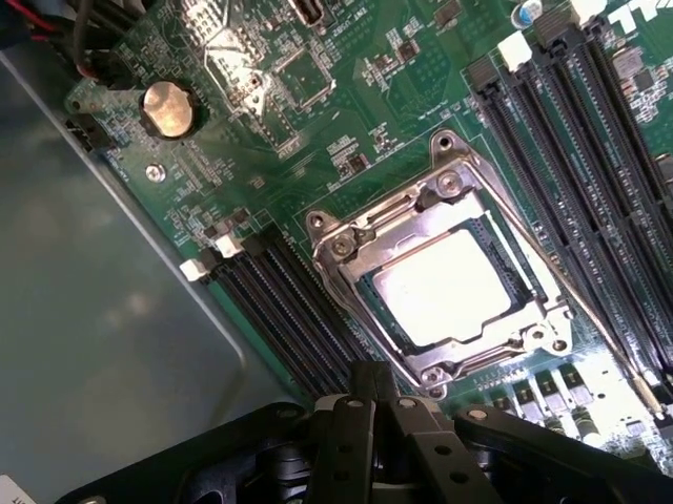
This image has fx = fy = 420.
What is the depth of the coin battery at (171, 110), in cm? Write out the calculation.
Physical span: about 2.0 cm
Edge pixels: (153, 85), (187, 131)
Span in the image = sqrt((187 - 153)^2 + (131 - 85)^2) = 57 px
Depth = focal length * physical span / span in the image = 420 * 2.0 / 57 = 14.7 cm
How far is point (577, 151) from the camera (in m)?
0.135
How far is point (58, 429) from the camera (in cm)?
11.3
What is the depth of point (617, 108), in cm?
12.8
